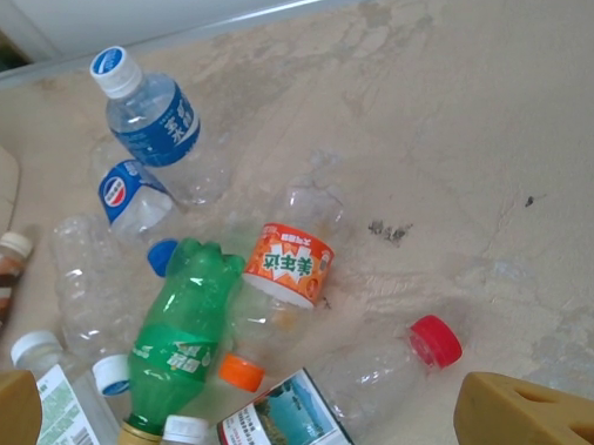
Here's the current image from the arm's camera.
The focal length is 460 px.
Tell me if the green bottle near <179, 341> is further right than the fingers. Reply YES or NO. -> NO
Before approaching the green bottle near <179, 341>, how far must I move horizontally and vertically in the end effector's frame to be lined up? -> left 4.9 centimeters, down 14.7 centimeters
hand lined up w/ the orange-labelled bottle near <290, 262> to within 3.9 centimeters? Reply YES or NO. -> NO
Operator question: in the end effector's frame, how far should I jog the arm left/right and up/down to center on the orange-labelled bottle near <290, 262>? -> right 2.9 centimeters, down 9.3 centimeters
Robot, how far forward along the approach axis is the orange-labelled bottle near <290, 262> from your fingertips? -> ~20.4 centimeters
